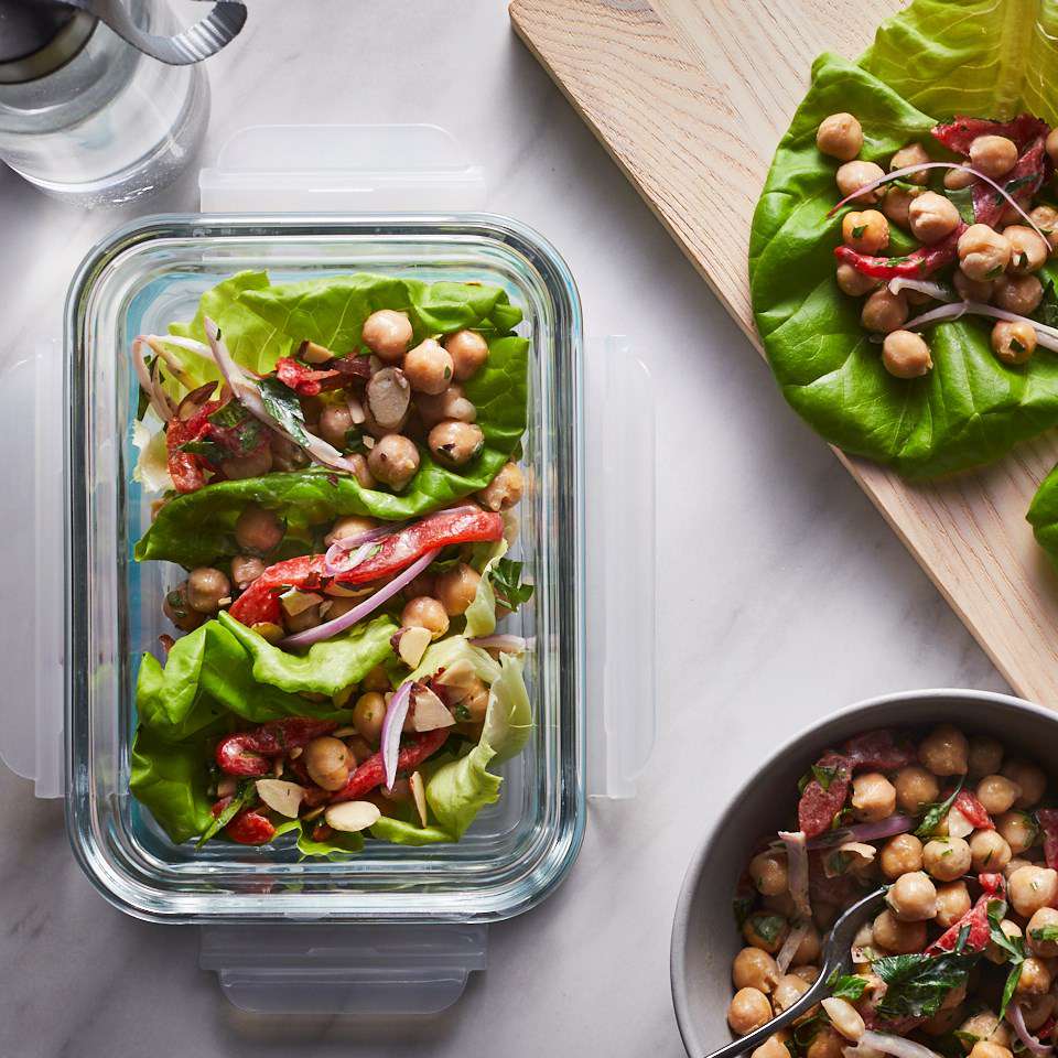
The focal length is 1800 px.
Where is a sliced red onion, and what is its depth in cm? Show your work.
Pixel: (935, 164)
Endpoints: (846, 195), (1045, 235)
Size in pixels = √((1045 − 846)² + (235 − 195)²) = 203 px
Actual size ≈ 5.9 cm
Depth = focal length × actual size ÷ size in pixels = 1800 × 5.9 ÷ 203 = 52.3 cm
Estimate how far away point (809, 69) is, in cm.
54.1
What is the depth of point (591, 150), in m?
0.553
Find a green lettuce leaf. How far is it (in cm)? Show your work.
Pixel: (341, 493)
Endpoints: (139, 559), (526, 407)
Size in pixels = √((526 − 139)² + (559 − 407)²) = 416 px
Actual size ≈ 11.8 cm
Depth = focal length × actual size ÷ size in pixels = 1800 × 11.8 ÷ 416 = 51.1 cm
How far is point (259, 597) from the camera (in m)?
0.507
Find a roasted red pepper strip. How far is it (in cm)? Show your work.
Pixel: (370, 567)
Endpoints: (229, 611), (498, 516)
Size in pixels = √((498 − 229)² + (611 − 516)²) = 285 px
Actual size ≈ 8.0 cm
Depth = focal length × actual size ÷ size in pixels = 1800 × 8.0 ÷ 285 = 50.5 cm
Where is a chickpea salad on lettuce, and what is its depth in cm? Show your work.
Pixel: (333, 563)
Endpoints: (315, 854), (351, 277)
Size in pixels = √((351 − 315)² + (854 − 277)²) = 578 px
Actual size ≈ 16.4 cm
Depth = focal length × actual size ÷ size in pixels = 1800 × 16.4 ÷ 578 = 51.1 cm
